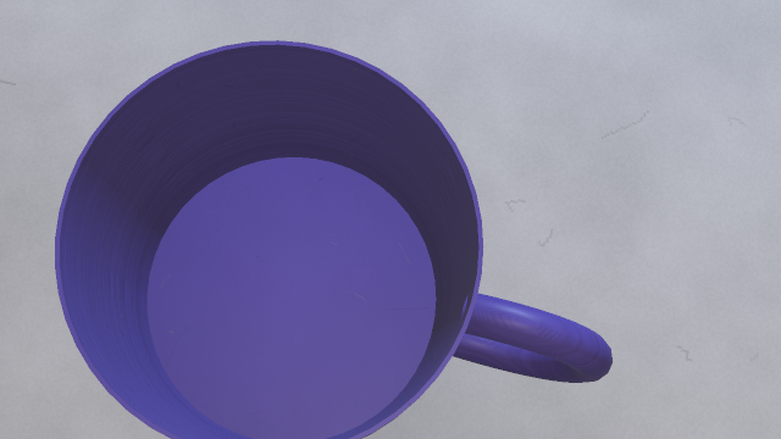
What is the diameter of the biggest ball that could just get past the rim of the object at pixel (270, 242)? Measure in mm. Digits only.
90
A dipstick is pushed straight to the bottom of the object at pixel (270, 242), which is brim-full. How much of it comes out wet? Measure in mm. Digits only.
80
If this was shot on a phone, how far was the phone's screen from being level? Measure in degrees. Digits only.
12
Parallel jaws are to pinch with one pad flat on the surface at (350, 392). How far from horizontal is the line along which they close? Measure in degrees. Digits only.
90
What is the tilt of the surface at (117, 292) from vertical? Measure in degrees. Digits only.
4
